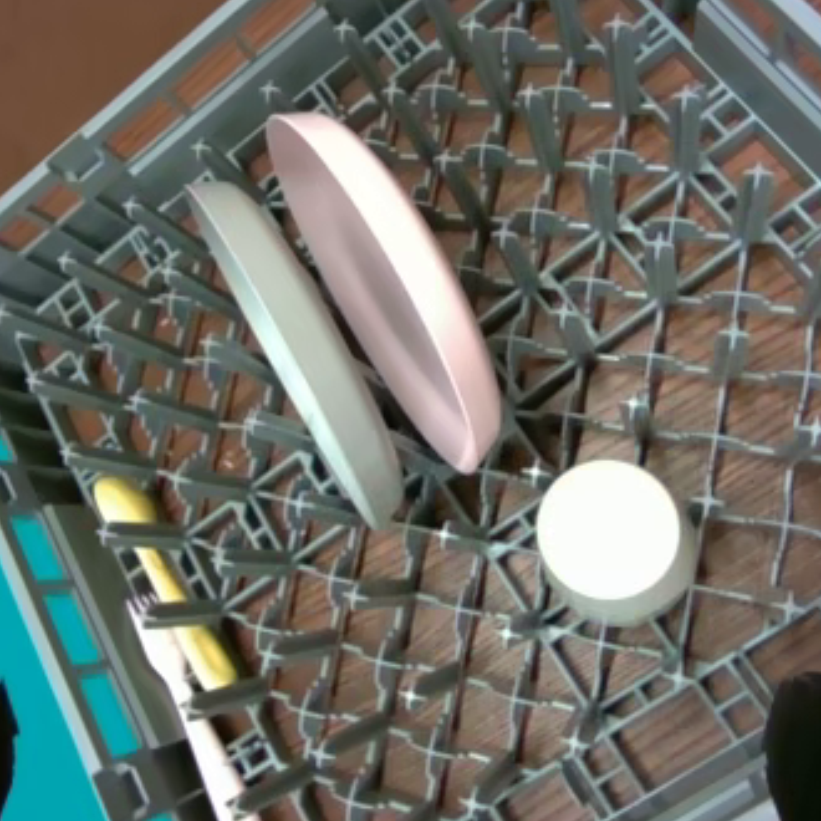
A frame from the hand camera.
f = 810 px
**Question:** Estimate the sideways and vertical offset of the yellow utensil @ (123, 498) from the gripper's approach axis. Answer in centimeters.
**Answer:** left by 16.7 centimeters, down by 18.3 centimeters

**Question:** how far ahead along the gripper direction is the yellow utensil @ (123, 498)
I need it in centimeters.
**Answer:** about 36.1 centimeters

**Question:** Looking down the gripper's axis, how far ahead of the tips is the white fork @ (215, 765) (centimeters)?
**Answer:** about 25.8 centimeters

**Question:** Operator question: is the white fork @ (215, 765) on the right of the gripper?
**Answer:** nope

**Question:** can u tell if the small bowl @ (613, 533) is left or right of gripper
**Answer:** right

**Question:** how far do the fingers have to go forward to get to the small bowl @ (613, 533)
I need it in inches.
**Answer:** about 8.2 inches

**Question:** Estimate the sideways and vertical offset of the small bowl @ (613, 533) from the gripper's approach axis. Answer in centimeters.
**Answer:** right by 9.0 centimeters, down by 10.9 centimeters

